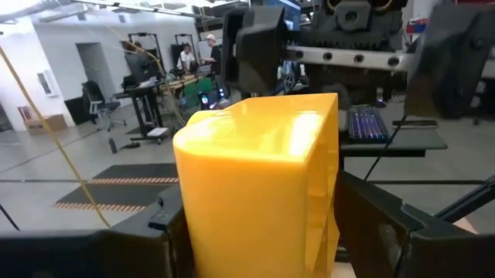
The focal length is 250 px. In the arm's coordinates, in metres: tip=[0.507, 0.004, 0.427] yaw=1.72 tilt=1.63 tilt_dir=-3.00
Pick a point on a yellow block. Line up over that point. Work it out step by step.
Yellow block: at (257, 147)
Spot straight below the gripper: (272, 185)
Error right in the picture ≈ -0.003 m
Error up in the picture ≈ -0.044 m (measured in the arm's xy plane; from this camera angle, the point appears above the landing spot)
Picture right, in the arm's axes = (cos(yaw), sin(yaw)) = (cos(1.72), sin(1.72)) = (-0.149, 0.989)
Picture up, in the arm's axes = (-sin(yaw), cos(yaw)) = (-0.989, -0.149)
Move = error right × picture right + error up × picture up = -0.003 × (-0.149, 0.989) + (-0.044) × (-0.989, -0.149) = (0.044, 0.004) m
Goal = tip + move = (0.507, 0.004) + (0.044, 0.004) = (0.551, 0.008) m
Length of the move = √(0.044² + 0.004²) = 0.044 m
Lined up already (within 0.02 m)? 0.044 ≥ 0.02, so no
